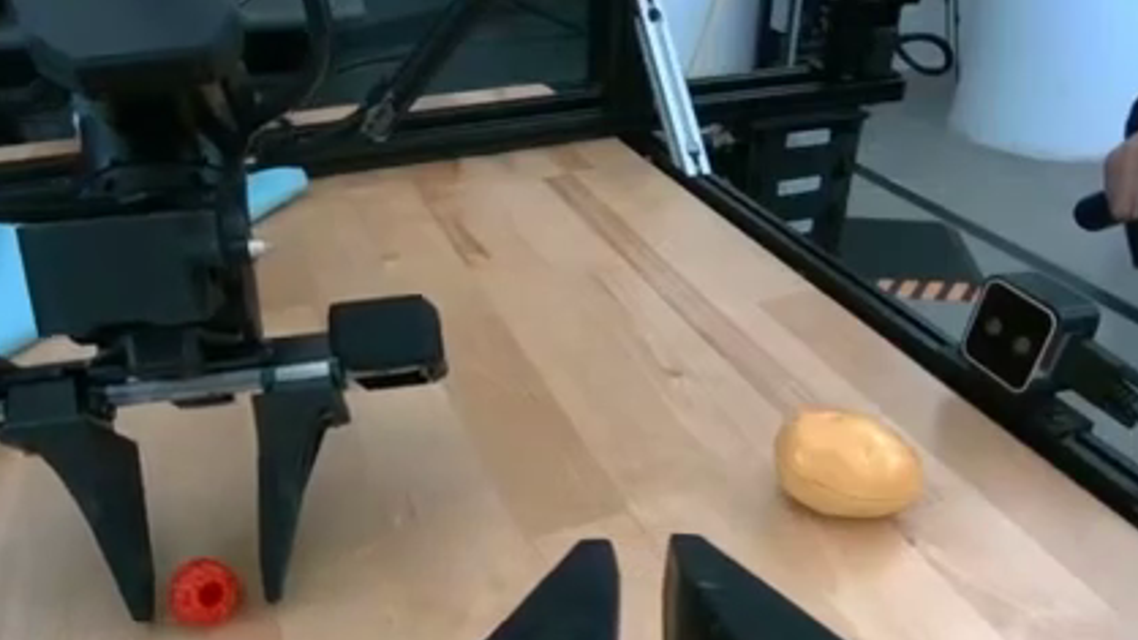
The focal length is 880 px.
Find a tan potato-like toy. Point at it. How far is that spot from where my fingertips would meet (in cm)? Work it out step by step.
Where the fingertips would meet: at (642, 577), depth ≈ 11.0 cm
Tan potato-like toy: at (845, 464), depth ≈ 34.1 cm
Forward = object depth - fingertip depth = 34.1 - 11.0 = 23.1 cm
Right of the fingertips ≈ 10.0 cm
Down from the fingertips ≈ -0.3 cm
Total distance = sqrt(forward^2 + right^2 + down^2) = sqrt(23.1^2 + 10.0^2 + (-0.3)^2) = 25.2 cm
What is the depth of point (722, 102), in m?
0.764
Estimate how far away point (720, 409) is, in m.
0.422
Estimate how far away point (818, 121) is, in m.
0.800
